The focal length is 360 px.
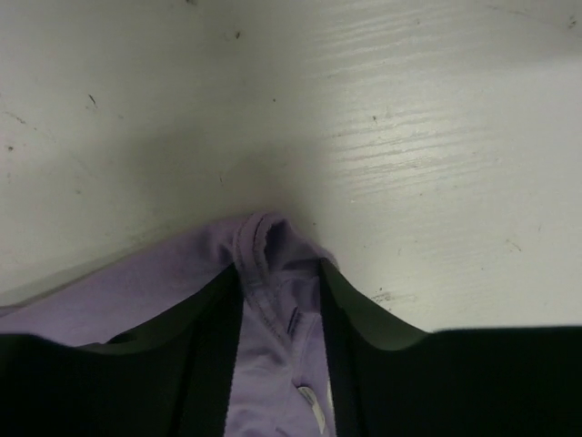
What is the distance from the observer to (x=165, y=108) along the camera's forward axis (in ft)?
0.368

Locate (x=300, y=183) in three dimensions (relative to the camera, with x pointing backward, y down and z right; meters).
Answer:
(-0.130, -0.014, 0.003)

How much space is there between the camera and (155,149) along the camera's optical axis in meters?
0.120

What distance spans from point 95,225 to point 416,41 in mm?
128

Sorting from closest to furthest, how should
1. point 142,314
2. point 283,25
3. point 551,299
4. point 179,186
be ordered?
point 283,25 → point 179,186 → point 142,314 → point 551,299

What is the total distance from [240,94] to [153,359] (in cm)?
8.1

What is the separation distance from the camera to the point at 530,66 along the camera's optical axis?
0.364 ft

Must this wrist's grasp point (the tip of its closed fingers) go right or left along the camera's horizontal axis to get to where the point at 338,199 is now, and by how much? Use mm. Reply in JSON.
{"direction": "right", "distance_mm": 22}

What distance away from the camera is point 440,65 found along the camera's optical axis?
109 millimetres

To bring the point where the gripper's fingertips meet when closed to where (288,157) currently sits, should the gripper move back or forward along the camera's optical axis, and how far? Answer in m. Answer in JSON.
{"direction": "back", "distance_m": 0.025}

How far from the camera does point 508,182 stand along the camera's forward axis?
0.444 ft

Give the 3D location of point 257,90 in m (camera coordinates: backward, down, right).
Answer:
(-0.111, -0.041, -0.011)

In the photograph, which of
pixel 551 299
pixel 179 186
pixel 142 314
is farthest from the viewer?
pixel 551 299

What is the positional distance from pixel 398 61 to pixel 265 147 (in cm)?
5.0

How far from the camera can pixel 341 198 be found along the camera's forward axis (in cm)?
13.5

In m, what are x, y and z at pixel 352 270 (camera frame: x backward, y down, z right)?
(-0.157, 0.021, 0.026)

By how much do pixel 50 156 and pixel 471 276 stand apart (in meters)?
0.176

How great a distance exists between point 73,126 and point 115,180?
0.070 feet

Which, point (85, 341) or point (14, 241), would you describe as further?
point (85, 341)

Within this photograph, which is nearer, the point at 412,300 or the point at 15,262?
the point at 15,262

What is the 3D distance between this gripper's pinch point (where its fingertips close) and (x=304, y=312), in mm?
23

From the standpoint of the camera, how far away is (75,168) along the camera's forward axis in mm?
122

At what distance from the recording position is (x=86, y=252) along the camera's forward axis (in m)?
0.143

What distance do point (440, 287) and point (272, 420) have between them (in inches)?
4.73

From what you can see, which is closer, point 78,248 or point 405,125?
point 405,125

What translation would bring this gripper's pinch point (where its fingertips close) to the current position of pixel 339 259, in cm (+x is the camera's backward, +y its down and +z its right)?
(-0.3, -0.3, 2.5)

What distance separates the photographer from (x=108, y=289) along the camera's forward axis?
0.145 m
